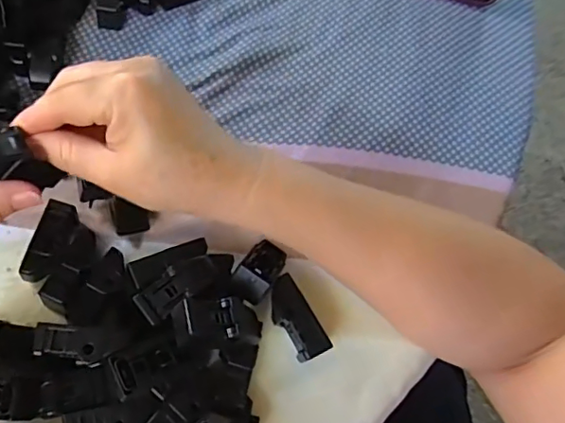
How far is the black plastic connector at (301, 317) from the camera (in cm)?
32.6
